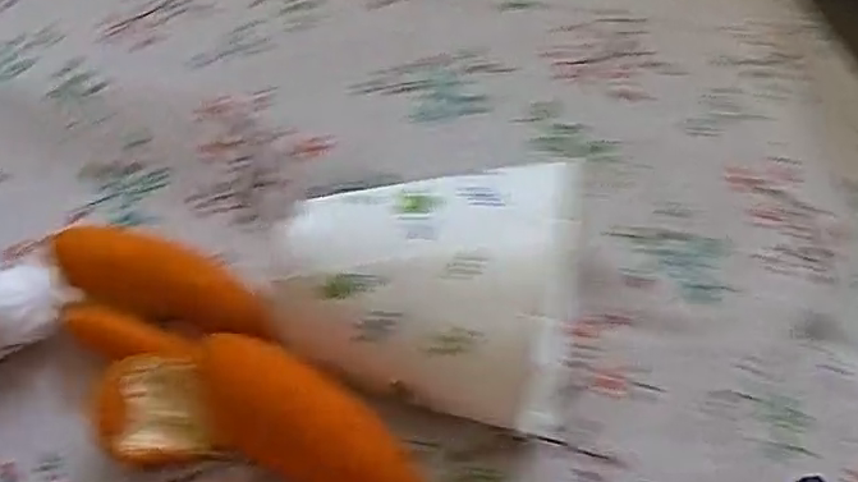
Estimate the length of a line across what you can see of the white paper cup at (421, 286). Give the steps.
Physical size ≈ 6.5 cm
Opposite edges: (416, 403), (426, 179)
Apparent size = √((426 − 416)² + (403 − 179)²) = 224 px
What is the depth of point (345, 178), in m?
0.268
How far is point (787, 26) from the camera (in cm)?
35.5
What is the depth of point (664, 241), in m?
0.262
